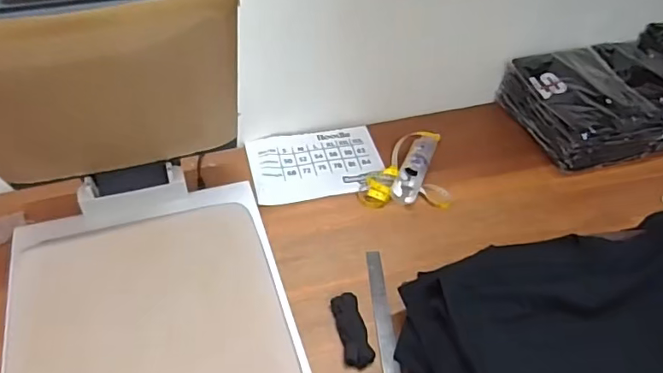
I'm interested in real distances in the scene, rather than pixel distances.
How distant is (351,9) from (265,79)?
24.9 centimetres

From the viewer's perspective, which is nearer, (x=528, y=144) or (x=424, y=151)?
(x=424, y=151)

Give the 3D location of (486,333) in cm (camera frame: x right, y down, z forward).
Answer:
(20.8, 19.7, 70.0)

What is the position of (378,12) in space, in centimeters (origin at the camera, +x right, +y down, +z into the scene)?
(10.4, -38.2, 114.4)

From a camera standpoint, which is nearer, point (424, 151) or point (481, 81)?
point (424, 151)

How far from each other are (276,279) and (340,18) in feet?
2.002

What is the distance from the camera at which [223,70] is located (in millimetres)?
788

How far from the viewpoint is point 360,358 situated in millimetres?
842

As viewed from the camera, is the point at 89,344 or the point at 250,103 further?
the point at 250,103

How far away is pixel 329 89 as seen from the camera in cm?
122.4

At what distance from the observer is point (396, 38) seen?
3.875ft

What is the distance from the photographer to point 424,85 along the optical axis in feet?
4.197

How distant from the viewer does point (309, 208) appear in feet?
3.626

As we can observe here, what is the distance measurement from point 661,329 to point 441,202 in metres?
0.460

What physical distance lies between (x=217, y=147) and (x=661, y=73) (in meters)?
1.063

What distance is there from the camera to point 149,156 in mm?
958

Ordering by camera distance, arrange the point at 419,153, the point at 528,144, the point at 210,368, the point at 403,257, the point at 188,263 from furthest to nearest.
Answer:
the point at 528,144 > the point at 419,153 > the point at 403,257 > the point at 188,263 > the point at 210,368

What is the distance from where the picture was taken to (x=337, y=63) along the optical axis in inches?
47.27

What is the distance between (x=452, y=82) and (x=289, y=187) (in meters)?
0.510

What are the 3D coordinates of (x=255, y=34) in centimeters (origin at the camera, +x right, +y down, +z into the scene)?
(-17.1, -33.8, 116.2)

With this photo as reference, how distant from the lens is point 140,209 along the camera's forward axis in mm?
963

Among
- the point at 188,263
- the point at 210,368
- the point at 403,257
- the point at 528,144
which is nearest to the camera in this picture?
the point at 210,368

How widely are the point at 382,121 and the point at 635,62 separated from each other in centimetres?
63.4
